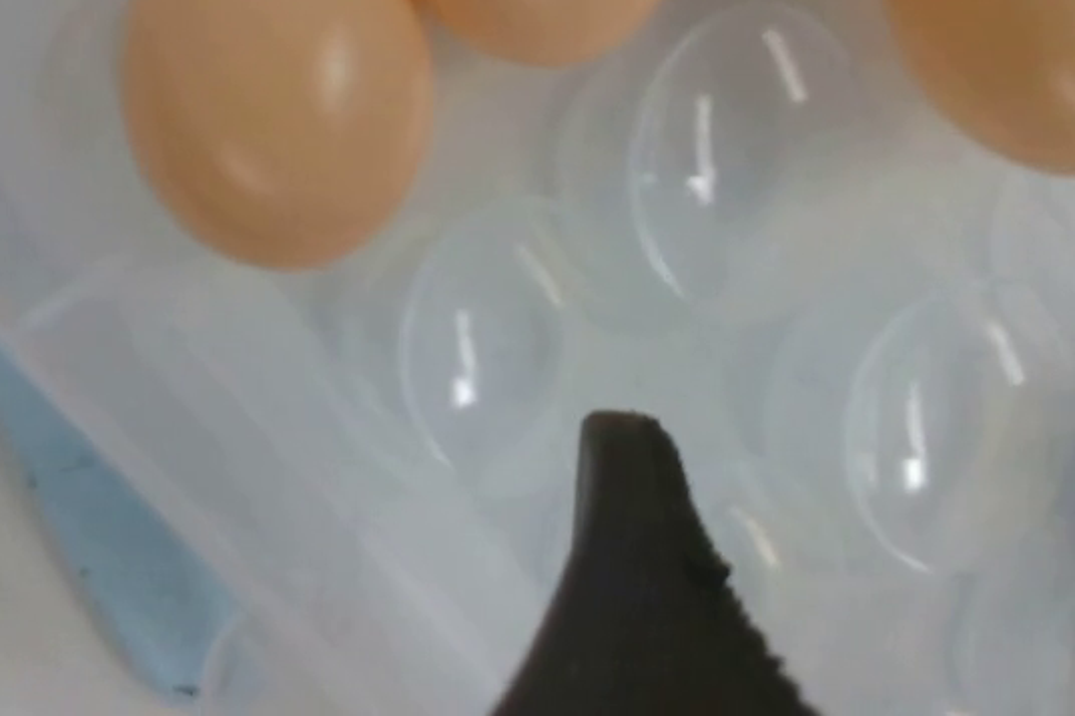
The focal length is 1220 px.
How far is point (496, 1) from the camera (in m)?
0.15
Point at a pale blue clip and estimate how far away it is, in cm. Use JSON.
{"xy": [63, 500], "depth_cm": 21.2}
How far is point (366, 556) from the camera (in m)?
0.22
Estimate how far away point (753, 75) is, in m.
0.19
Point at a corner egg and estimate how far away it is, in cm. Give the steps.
Position in the image: (275, 75)
Edge pixels: (121, 104), (429, 52)
Size in pixels = sqrt((429 - 121)^2 + (104 - 52)^2) = 312 px
True size: about 4.1 cm
Depth = focal length * true size / size in pixels = 1220 * 4.1 / 312 = 16.0 cm
